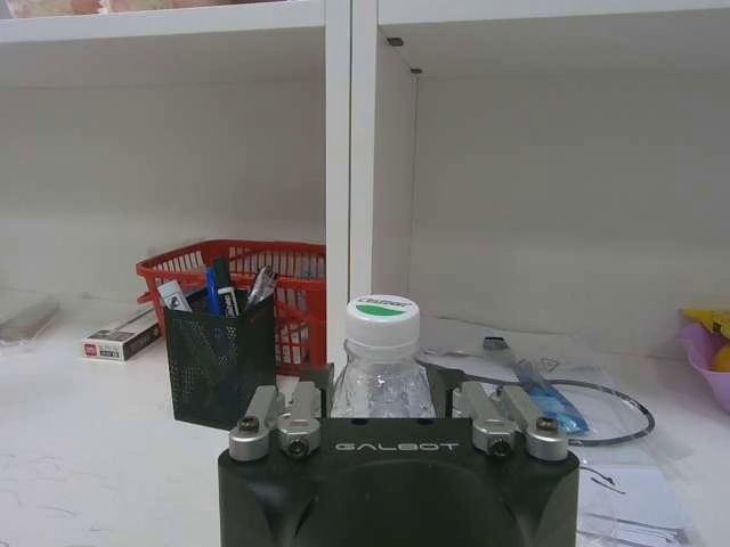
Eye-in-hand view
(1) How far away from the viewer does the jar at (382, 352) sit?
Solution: 0.183 meters
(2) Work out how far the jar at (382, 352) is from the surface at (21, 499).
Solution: 0.308 meters
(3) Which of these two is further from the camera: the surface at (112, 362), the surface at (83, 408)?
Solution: The surface at (112, 362)
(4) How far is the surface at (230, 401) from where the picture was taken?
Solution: 0.386 meters
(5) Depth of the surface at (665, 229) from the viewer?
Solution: 0.508 meters
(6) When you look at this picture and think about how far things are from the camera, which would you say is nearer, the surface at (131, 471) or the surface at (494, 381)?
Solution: The surface at (131, 471)
